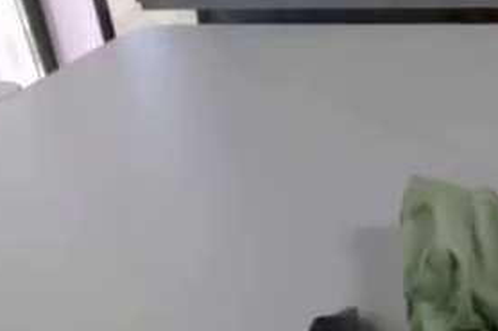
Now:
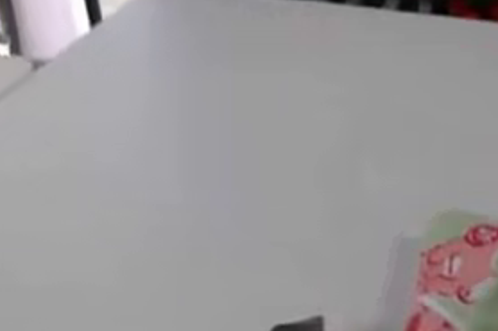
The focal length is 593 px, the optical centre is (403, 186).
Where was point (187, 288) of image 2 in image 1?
[119, 242]
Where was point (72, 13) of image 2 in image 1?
hidden
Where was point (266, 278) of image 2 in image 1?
[188, 231]
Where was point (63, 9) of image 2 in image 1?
hidden
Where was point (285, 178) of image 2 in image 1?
[223, 160]
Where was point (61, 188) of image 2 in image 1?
[33, 180]
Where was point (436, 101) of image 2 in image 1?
[374, 93]
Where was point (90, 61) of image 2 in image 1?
[77, 90]
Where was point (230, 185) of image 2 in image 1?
[174, 168]
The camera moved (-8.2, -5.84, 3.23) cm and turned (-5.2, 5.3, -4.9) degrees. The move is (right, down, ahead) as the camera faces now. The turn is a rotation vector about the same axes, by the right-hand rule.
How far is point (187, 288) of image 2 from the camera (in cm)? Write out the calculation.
Same point in image 1: (119, 242)
Lens distortion: small
Corrected for the turn = (119, 242) rotated by (5.2, -5.3, 4.9) degrees = (47, 161)
Parallax in x = 47 - 187 = -140 px
Pixels from centre = 47 - 403 = -356 px
Depth = (focal length × move right - pixels from centre × move ahead) / parallax = (593 × (-8.2) - (-356) × 3.23) / (-140) = (-4862.6 - (-1149.88)) / (-140) = -3712.72 / (-140) = 26.5 cm
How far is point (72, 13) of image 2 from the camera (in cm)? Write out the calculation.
Same point in image 1: hidden, so can't triangulate
Depth ≈ 181.9 cm
